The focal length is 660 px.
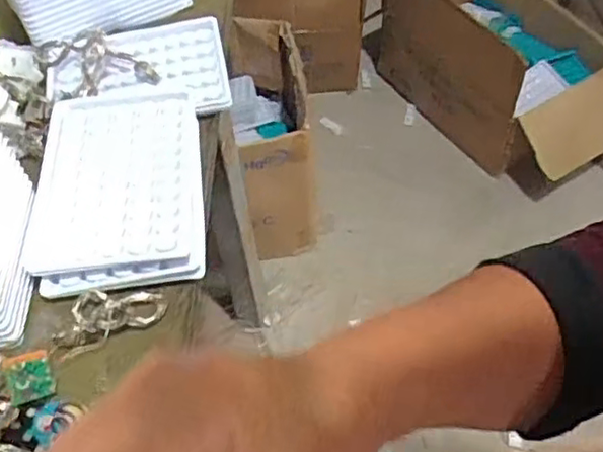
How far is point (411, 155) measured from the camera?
1.411 metres

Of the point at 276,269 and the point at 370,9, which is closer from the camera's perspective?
the point at 276,269

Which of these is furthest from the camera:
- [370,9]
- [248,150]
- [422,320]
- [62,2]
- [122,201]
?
[370,9]

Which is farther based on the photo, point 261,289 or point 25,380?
point 261,289

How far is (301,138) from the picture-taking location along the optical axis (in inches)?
39.21

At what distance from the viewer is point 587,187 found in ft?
4.171

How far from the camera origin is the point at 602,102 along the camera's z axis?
1287 millimetres

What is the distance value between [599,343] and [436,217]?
3.050ft

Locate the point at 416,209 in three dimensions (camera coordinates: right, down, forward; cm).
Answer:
(21.6, -3.2, 125.0)

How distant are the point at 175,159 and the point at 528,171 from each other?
986 mm

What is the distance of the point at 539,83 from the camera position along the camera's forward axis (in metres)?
1.216

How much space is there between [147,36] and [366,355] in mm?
344

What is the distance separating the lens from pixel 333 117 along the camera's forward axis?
1.409m

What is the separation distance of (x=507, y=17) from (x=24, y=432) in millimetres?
1339

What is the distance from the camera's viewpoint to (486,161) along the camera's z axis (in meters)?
1.292

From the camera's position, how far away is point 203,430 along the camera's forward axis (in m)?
0.188

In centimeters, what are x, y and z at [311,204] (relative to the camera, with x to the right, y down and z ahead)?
(1.8, -3.8, 116.4)

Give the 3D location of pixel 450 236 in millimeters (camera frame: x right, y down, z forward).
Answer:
(279, 20, 1246)

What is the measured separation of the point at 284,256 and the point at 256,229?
0.086 metres

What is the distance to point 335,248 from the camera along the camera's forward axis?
1.210m

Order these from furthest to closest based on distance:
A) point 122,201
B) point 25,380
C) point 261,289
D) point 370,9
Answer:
point 370,9
point 261,289
point 122,201
point 25,380

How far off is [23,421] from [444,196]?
3.418 ft

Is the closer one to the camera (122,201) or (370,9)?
(122,201)
